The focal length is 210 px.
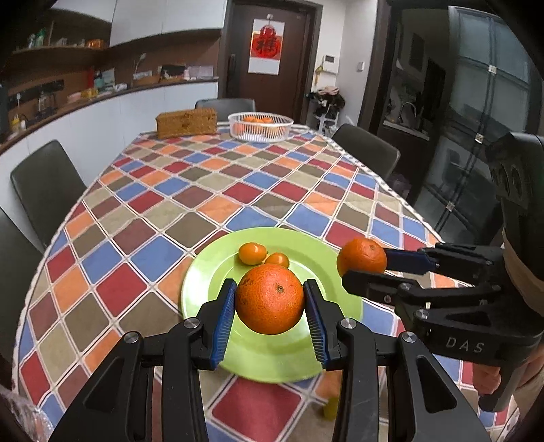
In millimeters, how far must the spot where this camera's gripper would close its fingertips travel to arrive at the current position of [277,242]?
177

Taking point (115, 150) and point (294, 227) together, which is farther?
point (115, 150)

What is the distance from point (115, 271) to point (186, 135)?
0.669m

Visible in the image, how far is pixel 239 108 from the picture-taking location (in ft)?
3.437

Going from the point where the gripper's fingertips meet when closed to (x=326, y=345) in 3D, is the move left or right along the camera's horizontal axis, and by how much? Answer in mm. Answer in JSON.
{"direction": "right", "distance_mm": 22}

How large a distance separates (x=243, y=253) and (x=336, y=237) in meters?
0.173

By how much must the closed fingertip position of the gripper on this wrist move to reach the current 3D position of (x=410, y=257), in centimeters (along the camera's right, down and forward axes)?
(10.7, -1.5, 0.2)

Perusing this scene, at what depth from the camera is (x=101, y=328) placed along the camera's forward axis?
176 millimetres

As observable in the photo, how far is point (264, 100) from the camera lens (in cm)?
198.3

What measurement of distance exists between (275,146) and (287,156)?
99mm

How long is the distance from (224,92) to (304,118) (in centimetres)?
90.5

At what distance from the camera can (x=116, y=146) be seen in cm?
128.6

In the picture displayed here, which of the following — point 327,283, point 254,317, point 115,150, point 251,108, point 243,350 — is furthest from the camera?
point 115,150

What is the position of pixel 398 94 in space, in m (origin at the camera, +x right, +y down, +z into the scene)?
(1.672, -1.765, 1.891)

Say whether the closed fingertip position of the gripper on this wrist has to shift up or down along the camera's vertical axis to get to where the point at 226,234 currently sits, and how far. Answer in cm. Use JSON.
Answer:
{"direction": "up", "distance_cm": 2.9}

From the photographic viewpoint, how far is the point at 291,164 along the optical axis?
576 millimetres

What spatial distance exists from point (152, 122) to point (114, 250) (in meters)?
1.707

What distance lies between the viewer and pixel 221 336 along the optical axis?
3.04 inches

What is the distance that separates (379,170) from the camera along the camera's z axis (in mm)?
605

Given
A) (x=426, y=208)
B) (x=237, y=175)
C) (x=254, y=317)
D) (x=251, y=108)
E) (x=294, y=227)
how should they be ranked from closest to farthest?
(x=254, y=317) < (x=294, y=227) < (x=237, y=175) < (x=251, y=108) < (x=426, y=208)

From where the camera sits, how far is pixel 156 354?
61mm

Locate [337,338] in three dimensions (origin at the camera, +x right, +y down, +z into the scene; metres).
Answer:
(0.027, 0.042, 0.072)

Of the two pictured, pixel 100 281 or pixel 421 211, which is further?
pixel 421 211

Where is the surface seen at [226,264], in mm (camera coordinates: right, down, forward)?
(-57, 44, 270)

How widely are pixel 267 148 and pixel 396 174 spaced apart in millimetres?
2078

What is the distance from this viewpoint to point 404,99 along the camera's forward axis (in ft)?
6.333

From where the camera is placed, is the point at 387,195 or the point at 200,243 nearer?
the point at 200,243
